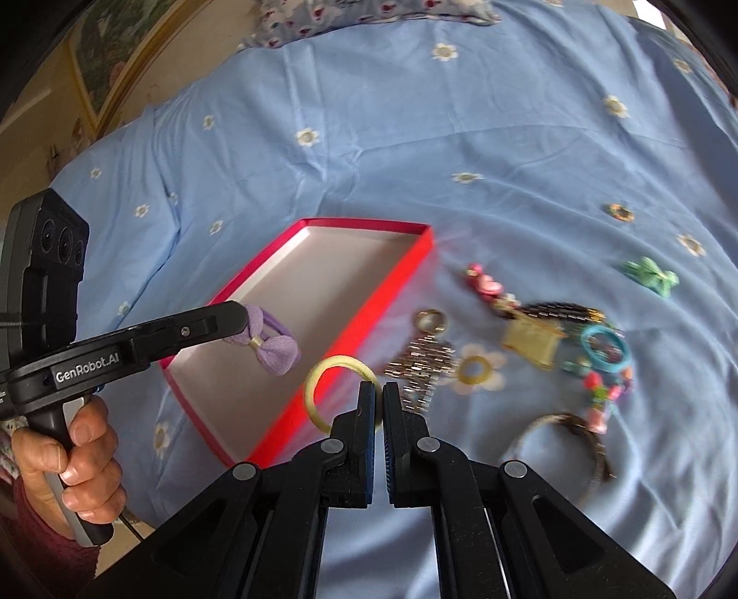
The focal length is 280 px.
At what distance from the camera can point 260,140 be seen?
50.4cm

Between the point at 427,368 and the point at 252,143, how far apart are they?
0.614 meters

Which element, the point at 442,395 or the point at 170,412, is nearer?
the point at 442,395

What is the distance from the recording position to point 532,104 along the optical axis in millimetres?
322

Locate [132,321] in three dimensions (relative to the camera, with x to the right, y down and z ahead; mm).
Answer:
(-585, 14, 500)

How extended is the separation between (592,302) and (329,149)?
50.5cm

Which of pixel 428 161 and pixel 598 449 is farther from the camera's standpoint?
pixel 428 161

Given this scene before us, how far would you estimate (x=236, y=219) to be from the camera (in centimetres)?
58.3

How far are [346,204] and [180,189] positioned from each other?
638 millimetres

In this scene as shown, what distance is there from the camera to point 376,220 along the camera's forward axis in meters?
0.322

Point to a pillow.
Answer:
(369, 19)

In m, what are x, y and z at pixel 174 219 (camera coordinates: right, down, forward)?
(-0.625, -0.301, 0.686)

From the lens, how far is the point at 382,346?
0.753ft

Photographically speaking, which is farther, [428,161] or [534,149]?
[428,161]

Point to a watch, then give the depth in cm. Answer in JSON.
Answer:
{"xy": [575, 429], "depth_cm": 12.7}

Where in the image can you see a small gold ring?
(620, 211)

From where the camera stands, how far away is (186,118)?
51.9 centimetres

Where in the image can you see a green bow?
(653,277)

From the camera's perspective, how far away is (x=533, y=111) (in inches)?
12.79

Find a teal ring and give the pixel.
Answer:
[604,348]

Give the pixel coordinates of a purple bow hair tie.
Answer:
(269,343)

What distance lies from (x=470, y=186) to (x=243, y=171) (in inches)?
20.25

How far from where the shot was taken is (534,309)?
0.638ft
